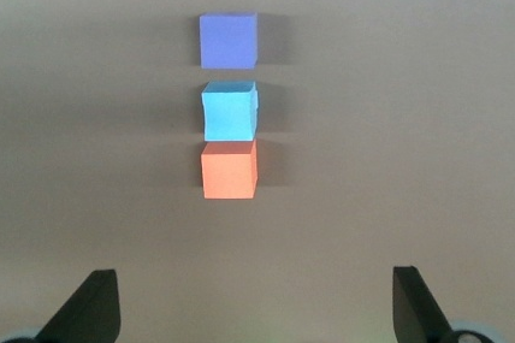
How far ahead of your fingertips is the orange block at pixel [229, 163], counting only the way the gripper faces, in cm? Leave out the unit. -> 40.4
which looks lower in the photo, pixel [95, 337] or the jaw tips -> pixel [95, 337]
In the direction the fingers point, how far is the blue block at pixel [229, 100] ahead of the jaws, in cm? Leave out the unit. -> 40.2
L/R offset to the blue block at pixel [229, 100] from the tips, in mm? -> left: 55
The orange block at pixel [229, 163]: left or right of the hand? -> left
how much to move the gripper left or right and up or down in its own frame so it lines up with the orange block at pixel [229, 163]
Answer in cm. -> left: 5.6, then down: 5.8
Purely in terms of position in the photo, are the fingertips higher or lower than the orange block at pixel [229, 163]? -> lower
